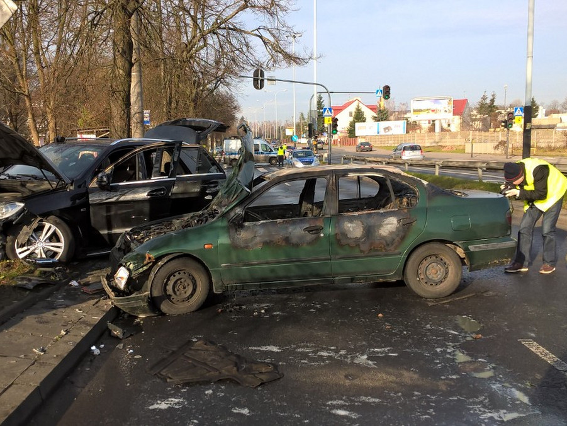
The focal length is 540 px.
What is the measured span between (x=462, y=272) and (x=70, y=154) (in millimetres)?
6171

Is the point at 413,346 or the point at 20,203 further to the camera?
the point at 20,203

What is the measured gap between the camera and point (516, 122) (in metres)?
26.8

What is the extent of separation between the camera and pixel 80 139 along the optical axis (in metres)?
9.20

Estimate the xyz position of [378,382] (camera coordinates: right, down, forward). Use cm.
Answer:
(70, 126, 401)

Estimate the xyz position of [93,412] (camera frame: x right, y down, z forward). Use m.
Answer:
(-1.31, 1.37, 3.63)

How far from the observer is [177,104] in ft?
99.6

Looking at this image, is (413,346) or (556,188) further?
(556,188)

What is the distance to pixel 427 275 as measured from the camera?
610 cm

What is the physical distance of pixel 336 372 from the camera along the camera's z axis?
13.8ft

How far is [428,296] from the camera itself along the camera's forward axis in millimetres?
6101

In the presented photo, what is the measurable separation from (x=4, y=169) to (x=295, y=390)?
20.6 feet

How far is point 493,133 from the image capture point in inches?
2388

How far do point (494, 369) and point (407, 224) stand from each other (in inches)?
80.7

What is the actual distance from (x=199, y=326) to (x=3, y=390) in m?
1.98

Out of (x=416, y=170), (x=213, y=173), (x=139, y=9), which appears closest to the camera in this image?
(x=213, y=173)

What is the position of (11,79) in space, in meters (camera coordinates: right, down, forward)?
(-12.41, -6.09, 23.94)

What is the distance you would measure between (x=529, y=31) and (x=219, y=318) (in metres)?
18.2

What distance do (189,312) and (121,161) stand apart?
333cm

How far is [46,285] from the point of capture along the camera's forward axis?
20.2 ft

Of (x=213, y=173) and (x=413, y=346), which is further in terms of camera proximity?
(x=213, y=173)

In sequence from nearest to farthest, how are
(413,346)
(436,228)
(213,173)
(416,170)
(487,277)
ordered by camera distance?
1. (413,346)
2. (436,228)
3. (487,277)
4. (213,173)
5. (416,170)

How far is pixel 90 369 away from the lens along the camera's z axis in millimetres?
4394
